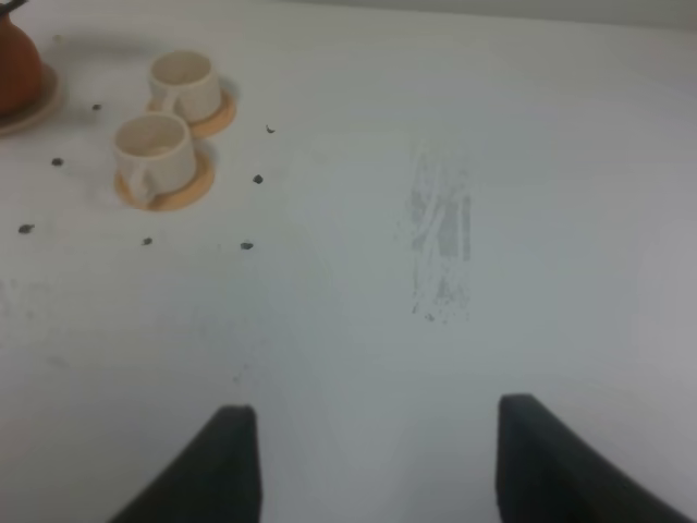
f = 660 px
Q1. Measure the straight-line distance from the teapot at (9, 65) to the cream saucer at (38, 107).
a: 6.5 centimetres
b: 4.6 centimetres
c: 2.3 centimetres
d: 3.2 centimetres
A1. b

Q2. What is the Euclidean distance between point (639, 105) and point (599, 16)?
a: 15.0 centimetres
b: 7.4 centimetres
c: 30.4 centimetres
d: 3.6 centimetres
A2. a

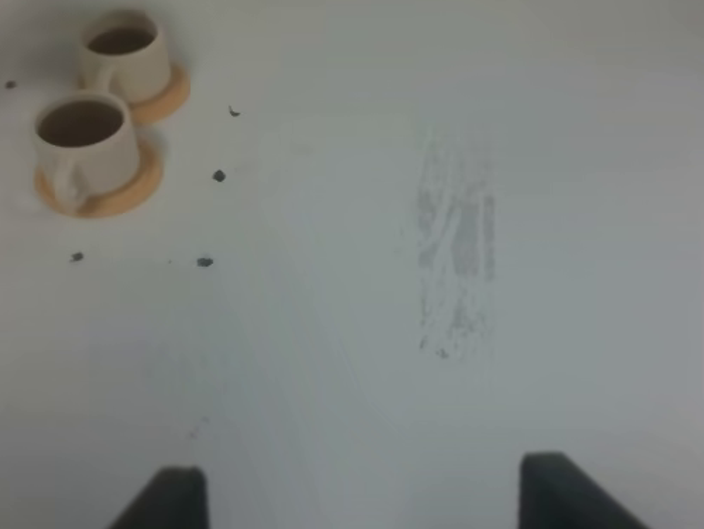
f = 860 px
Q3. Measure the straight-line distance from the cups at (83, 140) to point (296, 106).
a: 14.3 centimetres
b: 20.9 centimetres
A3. a

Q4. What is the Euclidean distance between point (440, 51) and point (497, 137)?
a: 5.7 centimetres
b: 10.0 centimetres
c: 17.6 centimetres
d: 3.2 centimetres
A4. b

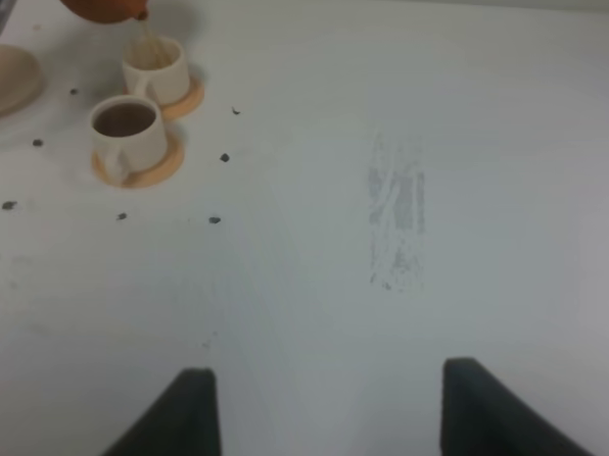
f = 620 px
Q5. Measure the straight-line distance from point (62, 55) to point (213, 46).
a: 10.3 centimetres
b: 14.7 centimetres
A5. b

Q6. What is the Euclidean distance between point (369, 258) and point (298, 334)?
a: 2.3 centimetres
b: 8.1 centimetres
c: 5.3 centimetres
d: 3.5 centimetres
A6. b

